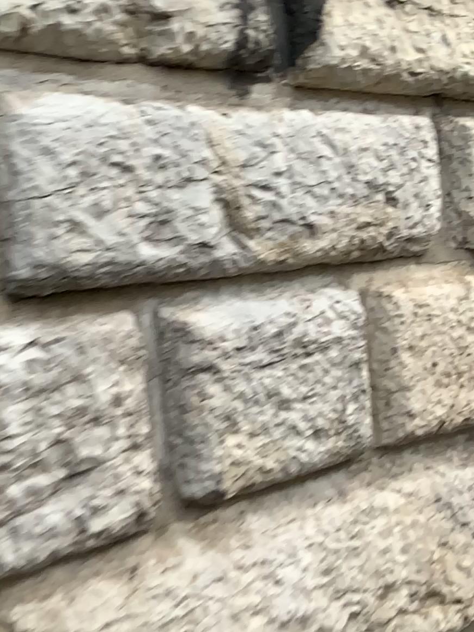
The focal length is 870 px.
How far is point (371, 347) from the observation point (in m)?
2.06

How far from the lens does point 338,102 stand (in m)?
2.13

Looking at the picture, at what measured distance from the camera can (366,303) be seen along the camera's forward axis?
2.05 meters

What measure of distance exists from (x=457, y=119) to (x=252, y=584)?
1.38 meters

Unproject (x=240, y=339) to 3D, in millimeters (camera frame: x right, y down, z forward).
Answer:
(7, 46, 1723)

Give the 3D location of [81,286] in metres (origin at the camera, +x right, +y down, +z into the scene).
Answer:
(-0.29, -0.05, 1.59)

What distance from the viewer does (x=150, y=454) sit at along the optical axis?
5.21 feet

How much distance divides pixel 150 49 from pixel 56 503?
884 millimetres

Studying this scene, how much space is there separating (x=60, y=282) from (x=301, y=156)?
65cm

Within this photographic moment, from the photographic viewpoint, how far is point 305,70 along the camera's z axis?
196cm

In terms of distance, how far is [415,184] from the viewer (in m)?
2.17

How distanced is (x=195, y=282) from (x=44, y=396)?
47 cm

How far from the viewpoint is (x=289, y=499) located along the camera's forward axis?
1883mm

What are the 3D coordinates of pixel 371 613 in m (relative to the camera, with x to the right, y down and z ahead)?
(0.29, 0.65, 1.96)

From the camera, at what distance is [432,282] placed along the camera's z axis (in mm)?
2199

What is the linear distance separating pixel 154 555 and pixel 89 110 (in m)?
0.83

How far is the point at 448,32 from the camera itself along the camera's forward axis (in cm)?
229
